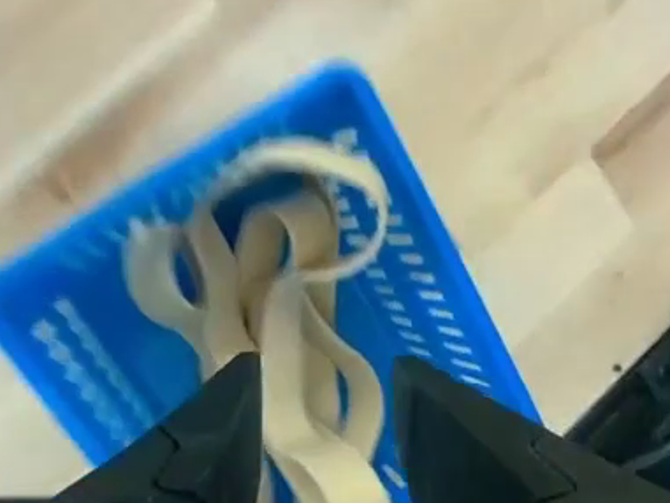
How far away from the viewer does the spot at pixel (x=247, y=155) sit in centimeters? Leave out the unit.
15.1

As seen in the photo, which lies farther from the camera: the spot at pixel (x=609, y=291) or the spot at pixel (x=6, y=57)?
spot at pixel (x=609, y=291)

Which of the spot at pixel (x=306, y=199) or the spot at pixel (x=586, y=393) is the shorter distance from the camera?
spot at pixel (x=306, y=199)

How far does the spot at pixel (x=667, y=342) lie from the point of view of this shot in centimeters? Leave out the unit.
27.6

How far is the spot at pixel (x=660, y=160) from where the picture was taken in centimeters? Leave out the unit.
26.7

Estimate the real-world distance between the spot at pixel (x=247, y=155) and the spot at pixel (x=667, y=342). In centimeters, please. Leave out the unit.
22.6

